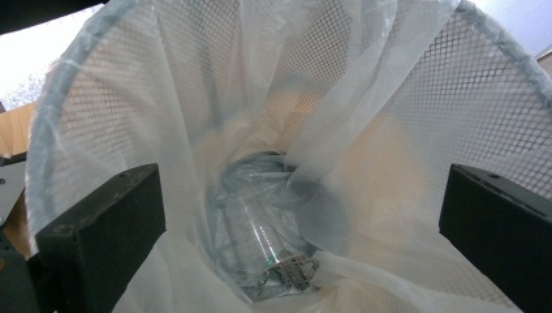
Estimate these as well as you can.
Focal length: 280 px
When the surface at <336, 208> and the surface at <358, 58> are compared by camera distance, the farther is the surface at <336, 208>.
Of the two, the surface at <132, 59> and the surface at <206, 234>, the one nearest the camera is the surface at <132, 59>.
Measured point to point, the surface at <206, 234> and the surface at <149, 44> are 22.8 cm apart.
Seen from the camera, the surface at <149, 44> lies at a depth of 15.1 cm.
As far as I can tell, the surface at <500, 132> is 15.4 cm from the camera.
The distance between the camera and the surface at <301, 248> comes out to 34.3 cm.
